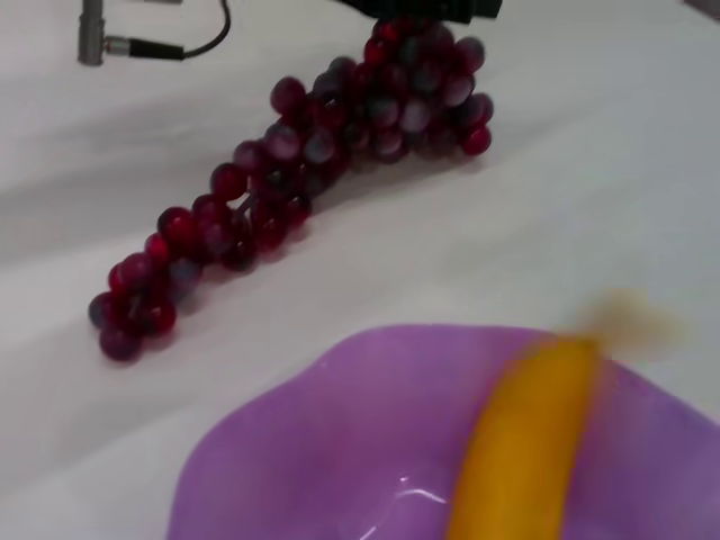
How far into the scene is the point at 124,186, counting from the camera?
That's 353 mm.
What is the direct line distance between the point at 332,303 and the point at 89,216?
approx 131 mm
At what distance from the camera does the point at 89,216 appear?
About 337 mm.
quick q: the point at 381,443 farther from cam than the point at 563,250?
No
